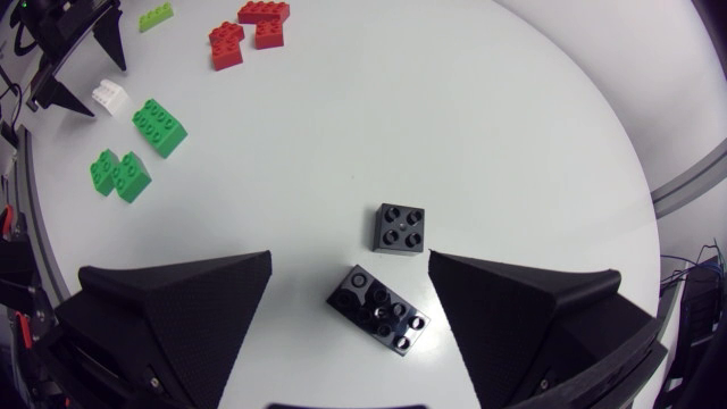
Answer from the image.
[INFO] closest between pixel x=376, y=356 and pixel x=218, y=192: pixel x=376, y=356
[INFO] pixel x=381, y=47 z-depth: 269 millimetres
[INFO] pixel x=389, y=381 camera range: 146 millimetres
